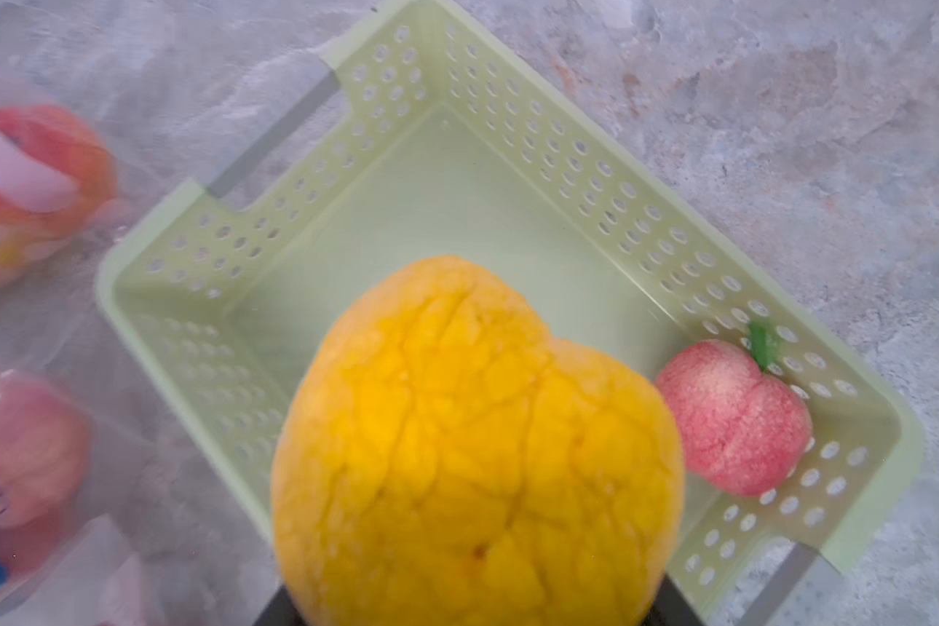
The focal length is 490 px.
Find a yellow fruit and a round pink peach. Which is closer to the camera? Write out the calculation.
Yellow fruit: at (477, 472), depth ≈ 6.1 cm
Round pink peach: at (744, 420), depth ≈ 22.0 cm
Compare the depths: 6.1 < 22.0
Closer: yellow fruit
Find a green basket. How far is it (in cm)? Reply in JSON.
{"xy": [467, 165], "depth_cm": 31.1}
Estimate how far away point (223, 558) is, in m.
0.266
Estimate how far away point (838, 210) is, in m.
0.298
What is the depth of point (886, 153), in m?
0.311
